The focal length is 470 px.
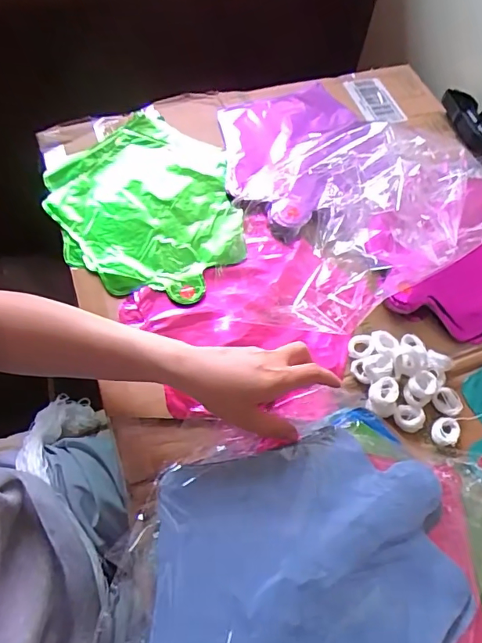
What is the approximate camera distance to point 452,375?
1.648 ft

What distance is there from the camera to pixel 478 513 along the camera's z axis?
397mm

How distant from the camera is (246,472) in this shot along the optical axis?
0.396 m

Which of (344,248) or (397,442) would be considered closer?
(397,442)

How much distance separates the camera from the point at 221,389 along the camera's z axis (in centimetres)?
38.9

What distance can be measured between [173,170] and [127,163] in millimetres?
63

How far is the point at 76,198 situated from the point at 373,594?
51.7 centimetres

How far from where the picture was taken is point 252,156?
613 mm

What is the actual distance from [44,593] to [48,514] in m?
0.128

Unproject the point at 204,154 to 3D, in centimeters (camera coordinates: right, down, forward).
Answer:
(-4.8, -21.9, 62.2)

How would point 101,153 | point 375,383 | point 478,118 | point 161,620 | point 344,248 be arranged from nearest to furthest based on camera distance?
point 161,620, point 375,383, point 344,248, point 101,153, point 478,118

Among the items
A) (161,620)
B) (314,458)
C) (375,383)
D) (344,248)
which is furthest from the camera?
(344,248)

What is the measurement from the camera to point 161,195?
599 millimetres

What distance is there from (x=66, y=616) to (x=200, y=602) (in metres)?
0.168

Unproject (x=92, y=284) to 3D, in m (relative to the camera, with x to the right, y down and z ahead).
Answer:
(-0.168, -0.042, 0.536)

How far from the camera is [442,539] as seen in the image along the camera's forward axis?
1.233 ft

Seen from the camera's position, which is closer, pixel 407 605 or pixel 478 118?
pixel 407 605

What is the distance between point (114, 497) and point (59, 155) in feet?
1.469

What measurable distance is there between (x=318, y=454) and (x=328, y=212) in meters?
0.289

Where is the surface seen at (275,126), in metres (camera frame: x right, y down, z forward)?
(0.048, -0.269, 0.655)

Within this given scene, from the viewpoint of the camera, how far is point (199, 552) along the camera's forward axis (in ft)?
1.182

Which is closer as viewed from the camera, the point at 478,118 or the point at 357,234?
the point at 357,234

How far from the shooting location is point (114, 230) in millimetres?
564
